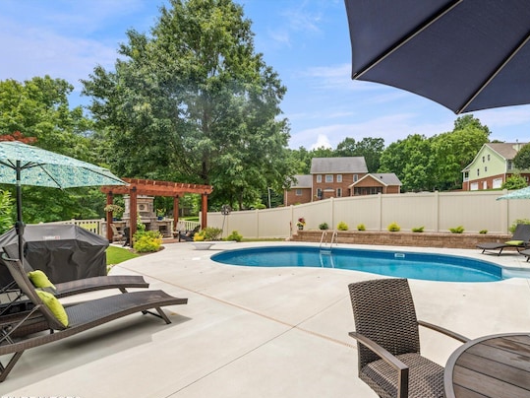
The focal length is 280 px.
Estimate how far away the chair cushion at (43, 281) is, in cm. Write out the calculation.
Endpoints: (28, 272), (56, 288)
True size ≈ 35.7 cm
Apparent size = √((56 - 28)² + (288 - 272)²) = 32 px
Depth = focal length · true size / apparent size = 280 · 35.7 / 32 = 312.4 cm
